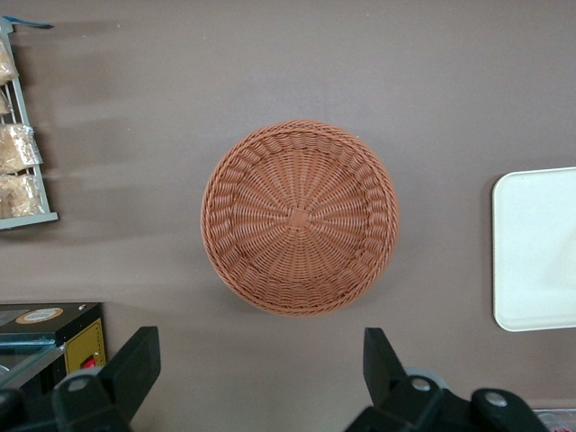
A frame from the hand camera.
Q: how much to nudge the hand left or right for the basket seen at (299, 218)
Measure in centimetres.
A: 2.8 cm to the right
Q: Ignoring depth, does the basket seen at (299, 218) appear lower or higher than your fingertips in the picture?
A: higher
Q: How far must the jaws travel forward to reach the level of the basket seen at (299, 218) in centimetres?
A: 39.8 cm
